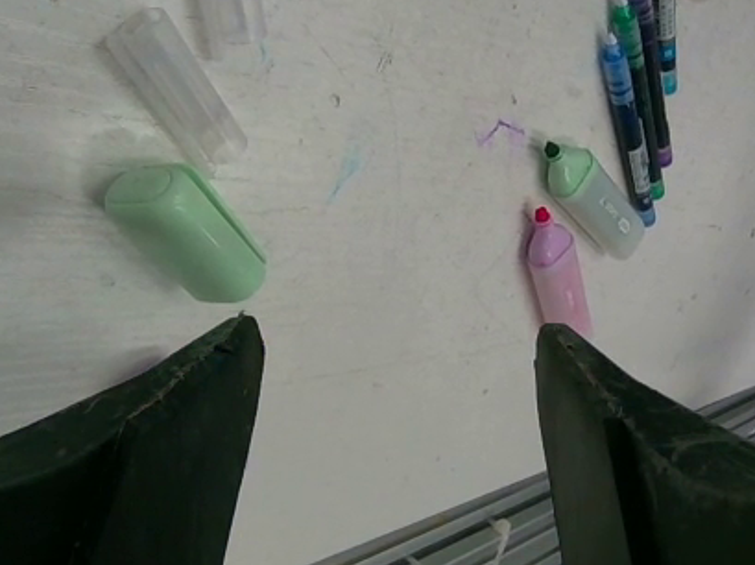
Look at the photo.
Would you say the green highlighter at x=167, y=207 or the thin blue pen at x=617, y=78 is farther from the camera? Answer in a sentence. Of the green highlighter at x=167, y=207 and the thin blue pen at x=617, y=78, the more remote from the camera is the thin blue pen.
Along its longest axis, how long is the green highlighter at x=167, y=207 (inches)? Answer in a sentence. Measured end to end, the green highlighter at x=167, y=207 is approximately 1.7 in.
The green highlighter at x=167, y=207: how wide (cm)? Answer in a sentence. The breadth of the green highlighter at x=167, y=207 is about 2.3 cm.
